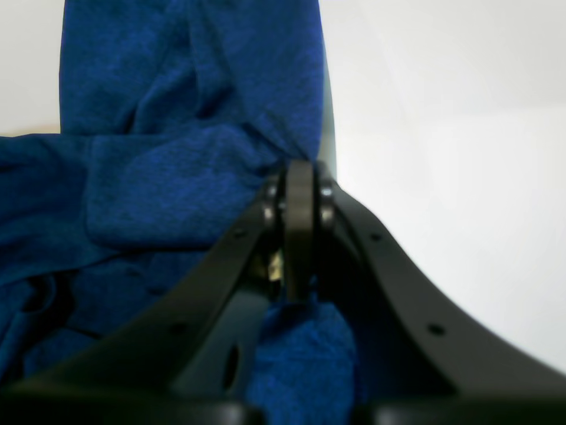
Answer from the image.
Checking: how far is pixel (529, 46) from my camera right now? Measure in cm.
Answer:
The depth is 17.1cm.
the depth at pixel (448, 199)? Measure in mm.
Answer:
Pixel (448, 199) sits about 179mm away.
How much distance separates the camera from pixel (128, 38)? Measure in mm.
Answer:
I'd say 172mm.
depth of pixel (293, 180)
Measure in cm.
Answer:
I'd say 10.2cm.
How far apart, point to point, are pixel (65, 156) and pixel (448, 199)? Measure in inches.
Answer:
They're about 8.2in apart.
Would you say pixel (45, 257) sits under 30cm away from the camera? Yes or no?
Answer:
yes
